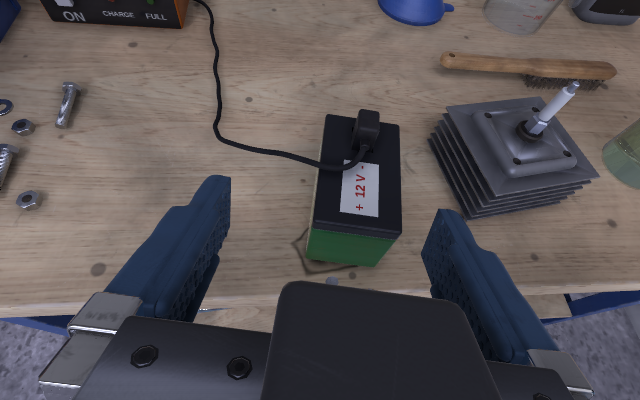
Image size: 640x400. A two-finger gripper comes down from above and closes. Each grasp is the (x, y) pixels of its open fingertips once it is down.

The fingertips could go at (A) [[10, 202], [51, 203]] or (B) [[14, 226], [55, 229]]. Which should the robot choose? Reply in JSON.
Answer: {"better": "A", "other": "misses"}

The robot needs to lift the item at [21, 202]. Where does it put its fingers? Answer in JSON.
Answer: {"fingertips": [[11, 217], [50, 188]]}

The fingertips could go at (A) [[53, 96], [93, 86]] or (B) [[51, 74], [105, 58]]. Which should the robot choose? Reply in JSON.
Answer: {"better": "A", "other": "misses"}

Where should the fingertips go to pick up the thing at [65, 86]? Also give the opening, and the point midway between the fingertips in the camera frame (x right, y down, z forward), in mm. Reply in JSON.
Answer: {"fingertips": [[53, 106], [83, 109]], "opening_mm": 32, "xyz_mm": [-284, -104, 375]}

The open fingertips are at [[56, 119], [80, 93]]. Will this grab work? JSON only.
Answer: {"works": false, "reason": "misses"}

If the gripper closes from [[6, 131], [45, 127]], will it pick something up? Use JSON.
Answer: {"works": true}

